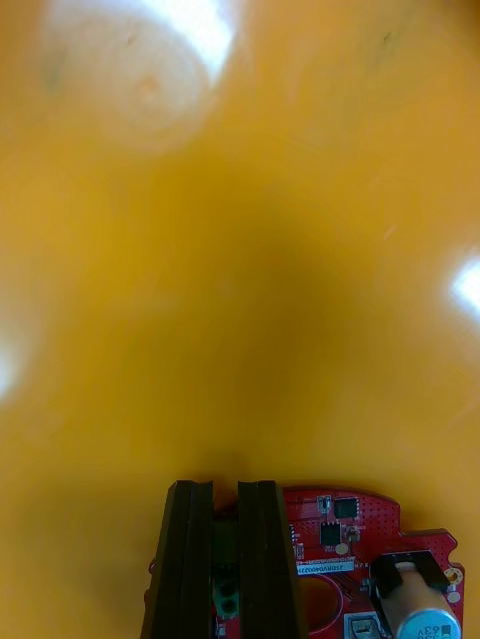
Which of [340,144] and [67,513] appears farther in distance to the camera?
[67,513]

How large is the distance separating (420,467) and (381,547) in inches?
0.92

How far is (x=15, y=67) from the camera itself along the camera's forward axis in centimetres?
6.9

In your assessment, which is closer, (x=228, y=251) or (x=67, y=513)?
(x=228, y=251)

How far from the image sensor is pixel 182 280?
0.084 metres

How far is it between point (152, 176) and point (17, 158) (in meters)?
0.026

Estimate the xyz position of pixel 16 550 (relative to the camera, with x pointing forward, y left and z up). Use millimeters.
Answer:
(108, 59, -67)

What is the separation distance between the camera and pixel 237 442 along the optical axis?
0.325ft

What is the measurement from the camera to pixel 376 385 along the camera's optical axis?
0.316 feet

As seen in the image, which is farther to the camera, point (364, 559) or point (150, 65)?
point (364, 559)

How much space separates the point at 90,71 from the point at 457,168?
0.241ft

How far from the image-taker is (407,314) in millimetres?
90

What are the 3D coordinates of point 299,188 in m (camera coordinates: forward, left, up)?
(0.079, -0.014, 0.025)

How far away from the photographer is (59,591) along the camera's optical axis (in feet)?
0.374

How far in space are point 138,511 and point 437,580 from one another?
0.251 ft

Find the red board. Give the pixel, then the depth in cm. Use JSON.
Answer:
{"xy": [345, 543], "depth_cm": 10.2}

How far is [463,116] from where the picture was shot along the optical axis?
0.250 feet

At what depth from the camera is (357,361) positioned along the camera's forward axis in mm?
94
